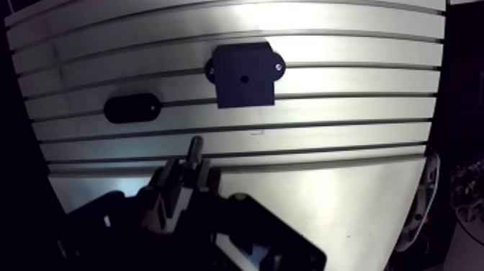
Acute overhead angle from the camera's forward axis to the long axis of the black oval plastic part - 89 degrees
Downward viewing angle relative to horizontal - 63 degrees
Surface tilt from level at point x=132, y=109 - 24 degrees
